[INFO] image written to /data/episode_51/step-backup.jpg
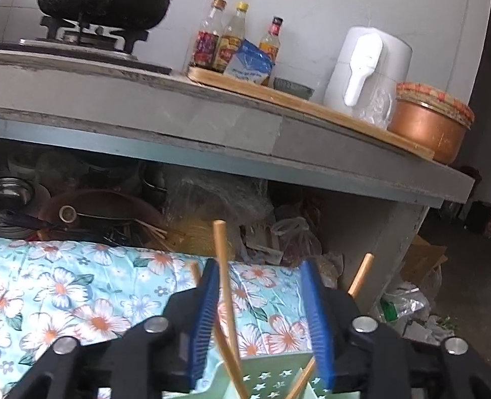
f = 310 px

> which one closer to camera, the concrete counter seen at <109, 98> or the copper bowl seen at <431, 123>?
Going with the concrete counter.
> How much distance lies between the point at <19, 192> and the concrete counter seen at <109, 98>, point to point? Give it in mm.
Roughly 461 mm.
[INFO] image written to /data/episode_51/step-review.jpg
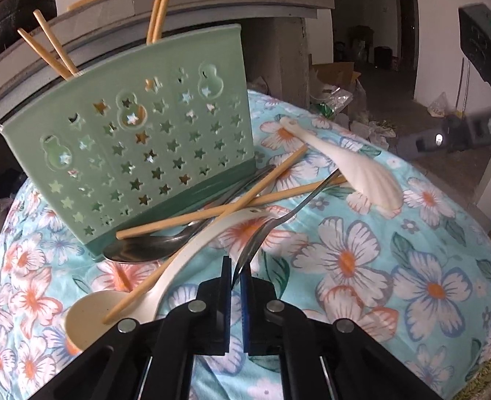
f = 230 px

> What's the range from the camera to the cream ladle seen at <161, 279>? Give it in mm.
Its depth is about 134 mm.
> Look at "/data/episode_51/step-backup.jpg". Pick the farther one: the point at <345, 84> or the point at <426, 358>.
The point at <345, 84> is the farther one.
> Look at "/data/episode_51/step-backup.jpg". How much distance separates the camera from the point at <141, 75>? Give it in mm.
I'd estimate 319 mm.
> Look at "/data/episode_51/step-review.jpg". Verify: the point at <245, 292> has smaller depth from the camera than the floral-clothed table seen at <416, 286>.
Yes.
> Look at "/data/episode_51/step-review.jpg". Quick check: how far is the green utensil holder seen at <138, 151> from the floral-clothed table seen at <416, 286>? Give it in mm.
Estimated: 215 mm.
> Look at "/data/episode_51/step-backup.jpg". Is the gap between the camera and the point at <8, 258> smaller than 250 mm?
No.
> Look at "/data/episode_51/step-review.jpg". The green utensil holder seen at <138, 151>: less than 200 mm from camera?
Yes.
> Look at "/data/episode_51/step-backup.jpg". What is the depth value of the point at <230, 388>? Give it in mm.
196 mm.
